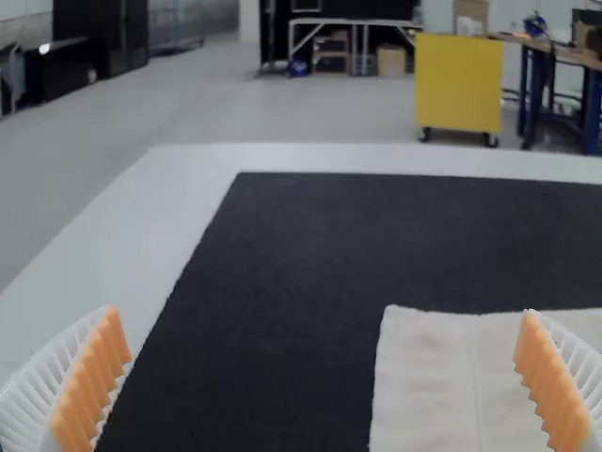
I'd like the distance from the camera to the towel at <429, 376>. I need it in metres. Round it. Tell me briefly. 0.4 m, roughly.
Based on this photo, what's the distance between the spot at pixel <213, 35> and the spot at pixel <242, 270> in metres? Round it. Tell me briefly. Around 6.9 m, point to point.
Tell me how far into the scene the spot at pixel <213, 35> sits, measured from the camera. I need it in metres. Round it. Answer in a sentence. The camera is 6.7 m from the spot at pixel <213, 35>.
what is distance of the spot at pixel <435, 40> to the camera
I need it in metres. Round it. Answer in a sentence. I'd estimate 3.2 m.
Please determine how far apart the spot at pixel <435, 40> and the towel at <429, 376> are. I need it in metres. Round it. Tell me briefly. Best guess: 3.2 m.
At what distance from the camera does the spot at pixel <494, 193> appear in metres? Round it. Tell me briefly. Around 0.8 m.
